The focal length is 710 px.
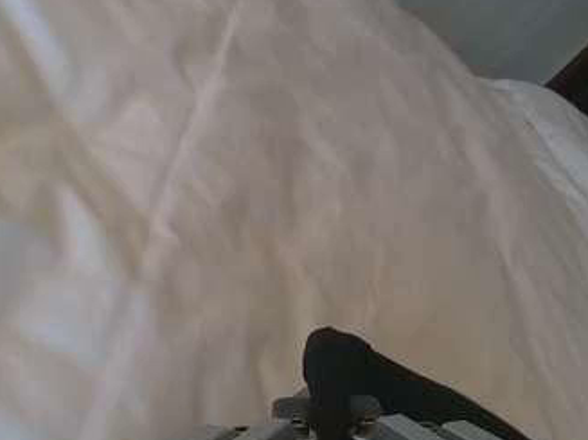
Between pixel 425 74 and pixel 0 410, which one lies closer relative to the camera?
pixel 0 410

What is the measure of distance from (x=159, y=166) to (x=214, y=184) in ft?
0.130

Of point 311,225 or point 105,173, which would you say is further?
point 311,225

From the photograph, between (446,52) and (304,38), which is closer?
(304,38)

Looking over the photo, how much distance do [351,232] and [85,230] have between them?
25.4 centimetres

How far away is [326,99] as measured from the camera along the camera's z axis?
0.721 meters

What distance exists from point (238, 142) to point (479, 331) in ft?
0.867

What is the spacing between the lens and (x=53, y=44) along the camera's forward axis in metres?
0.453

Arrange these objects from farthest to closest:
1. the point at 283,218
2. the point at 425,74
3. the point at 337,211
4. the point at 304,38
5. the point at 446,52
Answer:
1. the point at 446,52
2. the point at 425,74
3. the point at 304,38
4. the point at 337,211
5. the point at 283,218

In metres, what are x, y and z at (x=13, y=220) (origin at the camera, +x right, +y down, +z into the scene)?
(-0.126, 0.000, 0.316)

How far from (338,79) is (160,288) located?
19.61 inches

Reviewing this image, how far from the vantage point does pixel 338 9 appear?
3.344ft

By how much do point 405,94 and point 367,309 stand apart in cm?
52.1

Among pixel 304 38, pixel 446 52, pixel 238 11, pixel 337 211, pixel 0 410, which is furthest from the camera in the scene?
pixel 446 52

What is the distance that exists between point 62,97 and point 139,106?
5.3 centimetres

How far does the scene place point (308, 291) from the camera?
1.475ft

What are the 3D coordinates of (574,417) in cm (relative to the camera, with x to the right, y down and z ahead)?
(24.9, 17.5, 62.6)

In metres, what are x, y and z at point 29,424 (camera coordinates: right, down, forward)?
(-0.096, 0.074, 0.253)

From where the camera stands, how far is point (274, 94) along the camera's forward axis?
622 millimetres

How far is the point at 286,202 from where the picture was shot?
1.658 ft

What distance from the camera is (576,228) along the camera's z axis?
1074 mm

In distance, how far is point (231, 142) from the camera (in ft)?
1.645

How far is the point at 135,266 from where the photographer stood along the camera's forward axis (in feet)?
1.144
